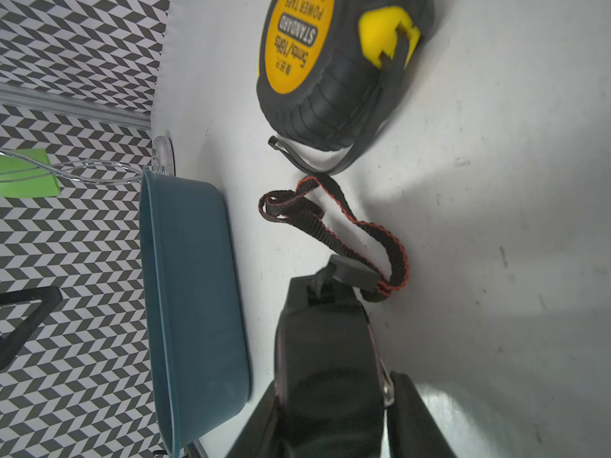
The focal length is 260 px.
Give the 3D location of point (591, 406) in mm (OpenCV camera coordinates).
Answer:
(71, 41, 58)

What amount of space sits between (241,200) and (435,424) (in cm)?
19.9

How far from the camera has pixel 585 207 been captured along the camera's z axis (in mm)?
58

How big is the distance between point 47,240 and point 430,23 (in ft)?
2.619

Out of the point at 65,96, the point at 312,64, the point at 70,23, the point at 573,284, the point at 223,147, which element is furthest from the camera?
the point at 65,96

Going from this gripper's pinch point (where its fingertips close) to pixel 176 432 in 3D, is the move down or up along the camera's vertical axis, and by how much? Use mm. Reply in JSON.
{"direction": "down", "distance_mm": 79}

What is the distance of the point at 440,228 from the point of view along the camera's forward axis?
0.087 m

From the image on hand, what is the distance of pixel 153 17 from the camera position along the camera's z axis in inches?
19.34

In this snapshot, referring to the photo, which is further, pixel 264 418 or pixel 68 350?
pixel 68 350

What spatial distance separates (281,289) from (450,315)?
114mm

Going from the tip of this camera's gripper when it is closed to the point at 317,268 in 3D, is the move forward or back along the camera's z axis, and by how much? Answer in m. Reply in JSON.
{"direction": "forward", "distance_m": 0.050}

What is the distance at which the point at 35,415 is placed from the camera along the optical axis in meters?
0.539

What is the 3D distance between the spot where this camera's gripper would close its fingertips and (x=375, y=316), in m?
0.036

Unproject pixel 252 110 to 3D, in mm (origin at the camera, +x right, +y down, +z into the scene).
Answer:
(-40, -86, 206)

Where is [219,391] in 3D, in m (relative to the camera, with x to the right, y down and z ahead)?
(-0.068, 0.120, 0.201)

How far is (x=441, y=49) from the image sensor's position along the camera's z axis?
86 millimetres

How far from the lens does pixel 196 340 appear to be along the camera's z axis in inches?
7.95

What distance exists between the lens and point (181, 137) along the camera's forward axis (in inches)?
16.49

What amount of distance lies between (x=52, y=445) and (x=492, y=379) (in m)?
0.835

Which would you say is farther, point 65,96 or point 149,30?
point 65,96

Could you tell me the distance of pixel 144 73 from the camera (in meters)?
0.603

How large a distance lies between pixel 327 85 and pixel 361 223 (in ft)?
0.164

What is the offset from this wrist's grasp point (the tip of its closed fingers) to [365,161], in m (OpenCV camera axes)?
(0.021, -0.082, 0.020)

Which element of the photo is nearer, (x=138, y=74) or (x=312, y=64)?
(x=312, y=64)

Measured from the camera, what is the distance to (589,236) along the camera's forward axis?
2.26 inches

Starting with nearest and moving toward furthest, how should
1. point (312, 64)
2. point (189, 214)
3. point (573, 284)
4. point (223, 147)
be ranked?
point (573, 284) → point (312, 64) → point (189, 214) → point (223, 147)

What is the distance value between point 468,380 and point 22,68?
85.0cm
